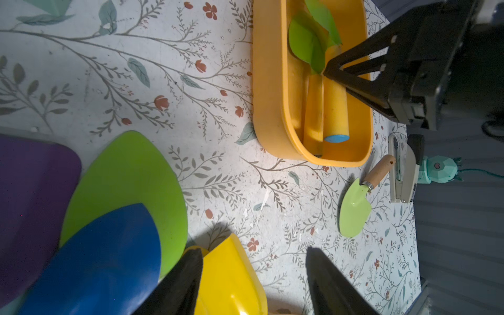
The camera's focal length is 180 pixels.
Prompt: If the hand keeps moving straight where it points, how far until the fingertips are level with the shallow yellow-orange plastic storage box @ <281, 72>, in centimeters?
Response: 10.2 centimeters in the pointing direction.

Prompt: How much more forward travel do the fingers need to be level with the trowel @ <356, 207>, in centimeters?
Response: Looks like 17.2 centimeters.

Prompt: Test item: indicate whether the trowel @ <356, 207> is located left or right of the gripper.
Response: Confirmed: right.

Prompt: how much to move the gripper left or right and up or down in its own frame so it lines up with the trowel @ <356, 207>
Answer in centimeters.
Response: To center the trowel @ <356, 207> on the tool axis, the gripper moves 18.0 centimeters to the right and 12.1 centimeters down.

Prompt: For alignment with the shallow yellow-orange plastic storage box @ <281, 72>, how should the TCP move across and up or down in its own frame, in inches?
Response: Move the gripper 1.0 inches to the right and 3.2 inches up.

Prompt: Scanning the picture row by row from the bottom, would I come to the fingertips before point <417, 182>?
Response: Yes.

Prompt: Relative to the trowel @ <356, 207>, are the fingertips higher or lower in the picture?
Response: The fingertips are lower in the picture.

